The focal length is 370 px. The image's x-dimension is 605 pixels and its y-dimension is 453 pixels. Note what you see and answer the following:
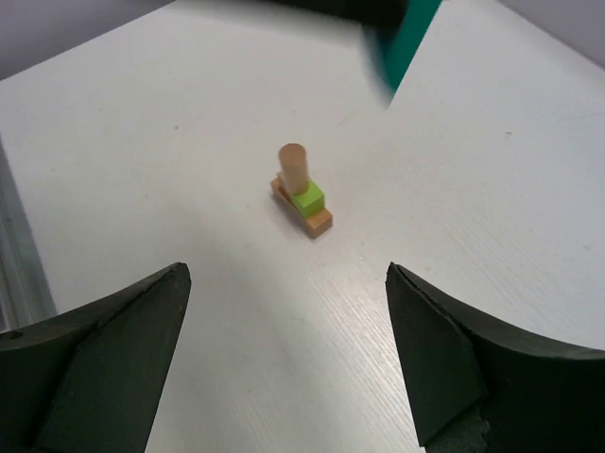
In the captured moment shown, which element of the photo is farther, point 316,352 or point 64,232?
point 64,232

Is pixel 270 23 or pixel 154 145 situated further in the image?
pixel 270 23

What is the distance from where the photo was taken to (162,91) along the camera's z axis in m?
0.513

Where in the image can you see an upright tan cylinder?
[294,168]

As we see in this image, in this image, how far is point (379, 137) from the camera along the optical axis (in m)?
0.445

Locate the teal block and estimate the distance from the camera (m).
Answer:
[406,38], 0.099 m

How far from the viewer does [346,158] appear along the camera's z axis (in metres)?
0.436

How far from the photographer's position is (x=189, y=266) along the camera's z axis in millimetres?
392

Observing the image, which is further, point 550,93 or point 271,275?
point 550,93

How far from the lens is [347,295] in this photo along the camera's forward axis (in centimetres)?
36.4

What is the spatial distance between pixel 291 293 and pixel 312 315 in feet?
0.102

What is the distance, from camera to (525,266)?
36.1cm

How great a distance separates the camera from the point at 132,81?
1.728 feet

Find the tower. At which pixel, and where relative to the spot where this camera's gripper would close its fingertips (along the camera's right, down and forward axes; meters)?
[302, 196], offset (0.006, -0.051, 0.211)

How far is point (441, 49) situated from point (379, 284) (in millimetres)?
349

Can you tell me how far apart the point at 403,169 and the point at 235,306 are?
239 mm

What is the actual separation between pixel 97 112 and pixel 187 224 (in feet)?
0.775

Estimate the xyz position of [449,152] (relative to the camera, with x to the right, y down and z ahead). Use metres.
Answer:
(0.170, -0.093, 0.427)

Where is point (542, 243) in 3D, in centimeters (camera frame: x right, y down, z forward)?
(24.1, 1.1, 37.0)

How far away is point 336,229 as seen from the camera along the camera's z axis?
397mm
